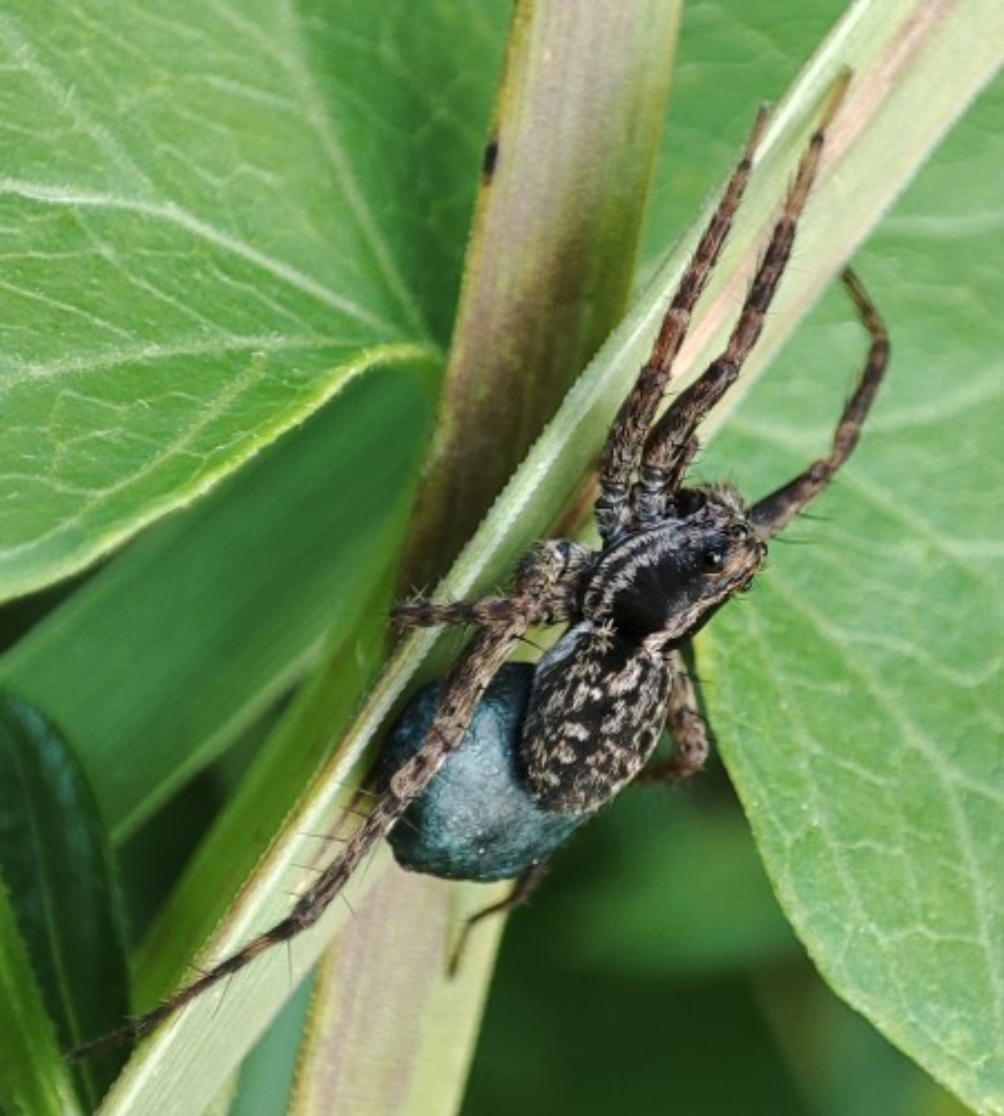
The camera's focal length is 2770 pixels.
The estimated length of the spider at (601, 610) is 0.9 inches.
